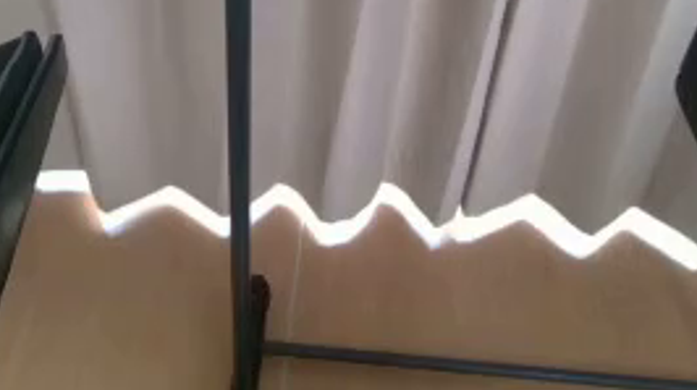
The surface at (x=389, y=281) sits 145 cm from the camera.
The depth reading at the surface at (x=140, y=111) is 139 cm.
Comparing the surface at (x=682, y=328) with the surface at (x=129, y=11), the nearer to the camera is the surface at (x=129, y=11).
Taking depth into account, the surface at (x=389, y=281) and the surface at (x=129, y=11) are 60 cm apart.
